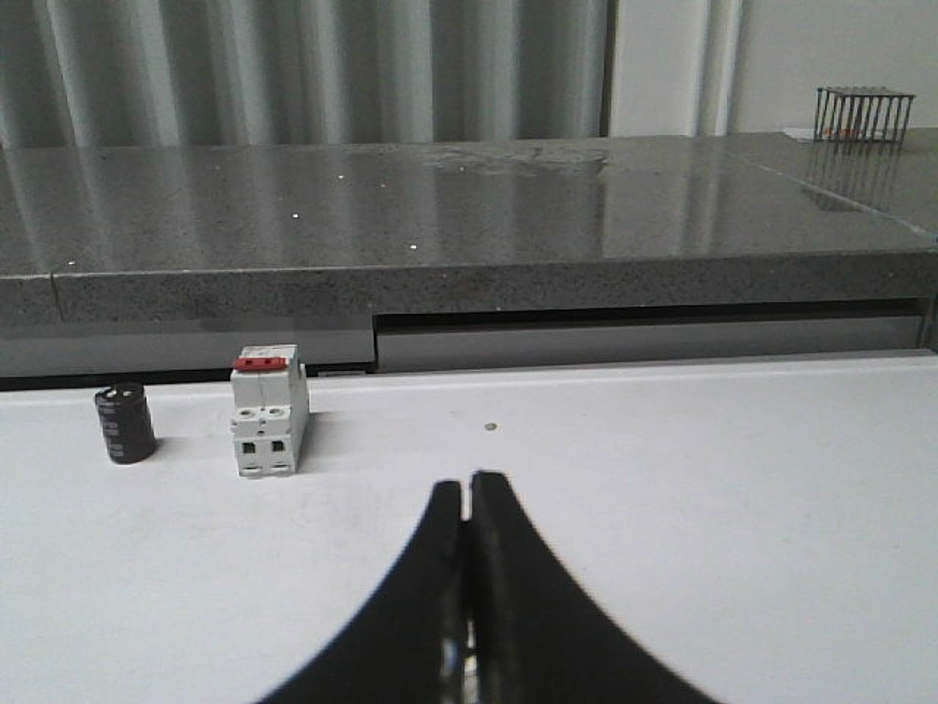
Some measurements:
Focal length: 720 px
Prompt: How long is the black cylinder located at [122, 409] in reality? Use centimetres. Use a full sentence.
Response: The physical length of the black cylinder located at [122, 409] comes to roughly 5.2 cm.

